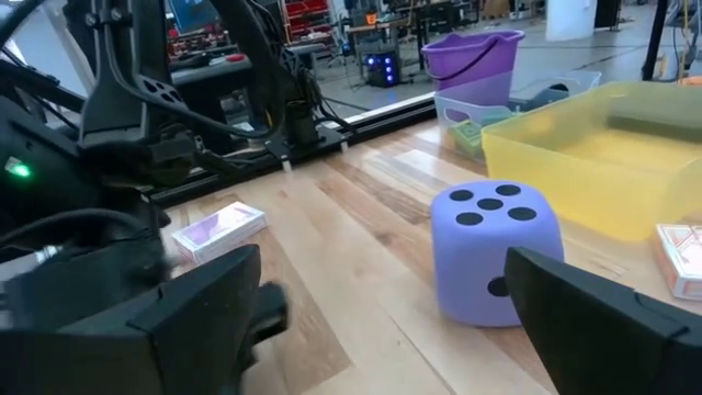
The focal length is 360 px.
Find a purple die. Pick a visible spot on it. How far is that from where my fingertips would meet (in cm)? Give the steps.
Where the fingertips would meet: at (386, 259), depth ≈ 10.9 cm
Purple die: at (494, 215), depth ≈ 23.1 cm
Forward = object depth − fingertip depth = 23.1 − 10.9 = 12.2 cm
Right of the fingertips ≈ 8.2 cm
Down from the fingertips ≈ -0.7 cm
Straight-line distance = √(forward² + right² + down²) = √(12.2² + 8.2² + (-0.7)²) = 14.7 cm
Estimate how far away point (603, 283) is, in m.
0.08
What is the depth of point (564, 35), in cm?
497.7
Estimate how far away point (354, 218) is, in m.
0.41
